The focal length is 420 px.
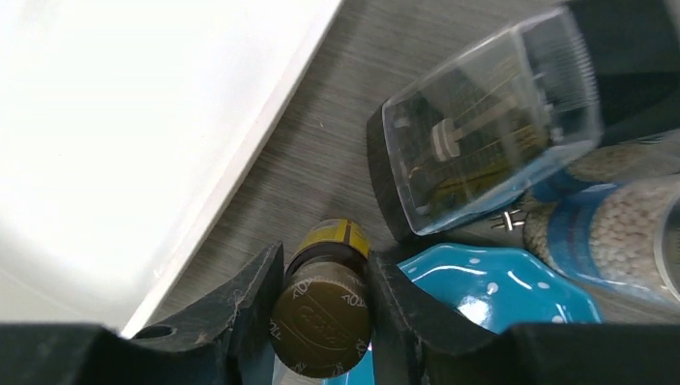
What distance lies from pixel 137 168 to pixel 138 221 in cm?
3.9

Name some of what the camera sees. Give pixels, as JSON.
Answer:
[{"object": "clear-topped container", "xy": [490, 122]}]

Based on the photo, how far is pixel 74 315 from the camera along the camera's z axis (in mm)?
292

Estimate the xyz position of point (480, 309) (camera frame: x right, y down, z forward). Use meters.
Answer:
(0.095, 0.079, 0.282)

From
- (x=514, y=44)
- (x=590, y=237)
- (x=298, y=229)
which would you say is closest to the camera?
(x=514, y=44)

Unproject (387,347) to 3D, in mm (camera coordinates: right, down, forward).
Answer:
(11, 35, 93)

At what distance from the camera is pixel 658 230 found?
15.9 cm

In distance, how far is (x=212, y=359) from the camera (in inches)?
2.51

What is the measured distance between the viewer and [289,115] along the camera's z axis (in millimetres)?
307

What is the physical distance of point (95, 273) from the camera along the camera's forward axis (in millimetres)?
306

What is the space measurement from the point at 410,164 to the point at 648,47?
0.13 m

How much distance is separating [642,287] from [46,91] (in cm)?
39.7

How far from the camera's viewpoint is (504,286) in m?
0.28

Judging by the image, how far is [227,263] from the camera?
304 millimetres

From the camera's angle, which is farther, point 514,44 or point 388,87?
point 388,87

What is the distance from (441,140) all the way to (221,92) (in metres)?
0.20

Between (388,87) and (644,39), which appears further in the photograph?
(388,87)

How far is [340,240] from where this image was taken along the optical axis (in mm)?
145
